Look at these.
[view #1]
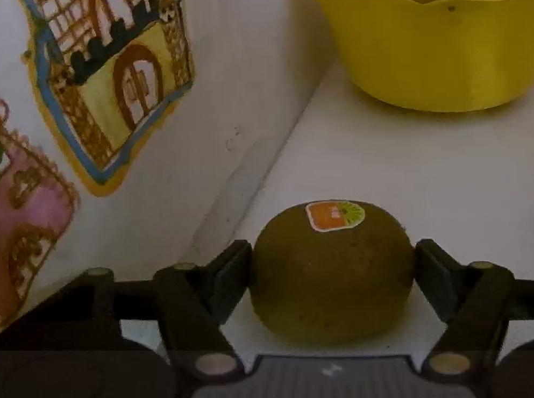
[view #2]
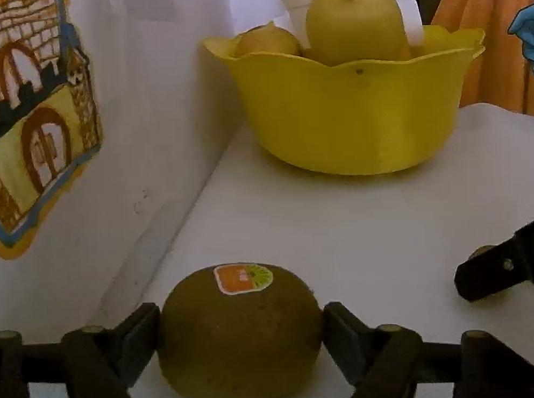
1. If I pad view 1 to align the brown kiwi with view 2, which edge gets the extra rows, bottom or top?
Top
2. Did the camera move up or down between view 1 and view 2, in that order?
Up
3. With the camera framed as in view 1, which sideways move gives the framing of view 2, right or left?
Right
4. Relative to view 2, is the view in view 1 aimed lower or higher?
Lower
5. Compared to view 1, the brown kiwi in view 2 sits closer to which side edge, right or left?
Left
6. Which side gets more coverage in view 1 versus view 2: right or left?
Left
